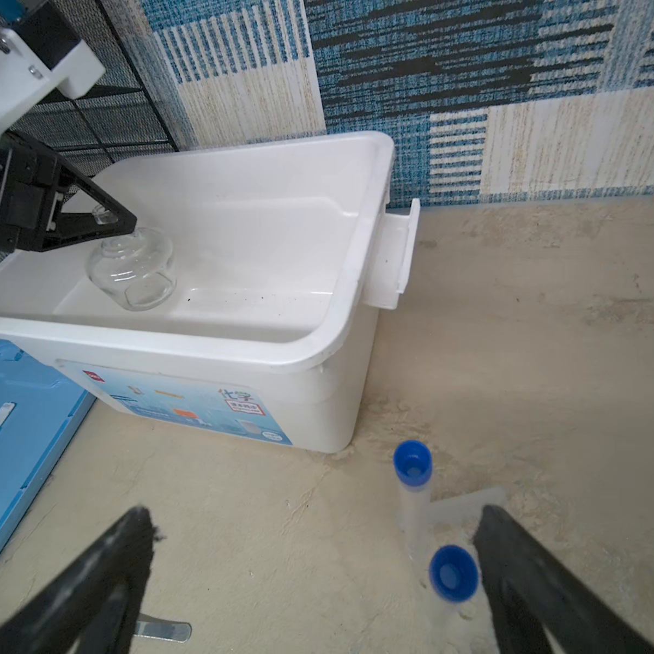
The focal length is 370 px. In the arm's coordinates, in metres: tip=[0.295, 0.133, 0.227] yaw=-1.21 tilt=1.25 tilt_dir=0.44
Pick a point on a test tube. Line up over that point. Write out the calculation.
Test tube: pixel (413, 461)
Where the gripper would land: (385, 639)
Error right in the image: about 0.032 m
Error up in the image: about 0.038 m
Image right, in the arm's axes = (cos(yaw), sin(yaw)) = (cos(-1.21), sin(-1.21)) = (0.353, -0.936)
Image up, in the arm's axes = (-sin(yaw), cos(yaw)) = (0.936, 0.353)
Move = error right * image right + error up * image up = 0.032 * (0.353, -0.936) + 0.038 * (0.936, 0.353) = (0.047, -0.017) m
New position = tip + move = (0.295, 0.133) + (0.047, -0.017) = (0.342, 0.116) m
Length of the move = sqrt(0.047^2 + (-0.017)^2) = 0.050 m
Lined up already (within 0.02 m)? 0.050 >= 0.02, so no
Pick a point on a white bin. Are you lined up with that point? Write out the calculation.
White bin: pixel (246, 359)
Where the gripper would land: (385, 639)
Error right in the image: about -0.043 m
Error up in the image: about 0.092 m
Image right, in the arm's axes = (cos(yaw), sin(yaw)) = (cos(-1.21), sin(-1.21)) = (0.353, -0.936)
Image up, in the arm's axes = (-sin(yaw), cos(yaw)) = (0.936, 0.353)
Move = error right * image right + error up * image up = -0.043 * (0.353, -0.936) + 0.092 * (0.936, 0.353) = (0.071, 0.073) m
New position = tip + move = (0.295, 0.133) + (0.071, 0.073) = (0.366, 0.206) m
Length of the move = sqrt(0.071^2 + 0.073^2) = 0.102 m
Lined up (within 0.02 m)? 0.102 >= 0.02, so no
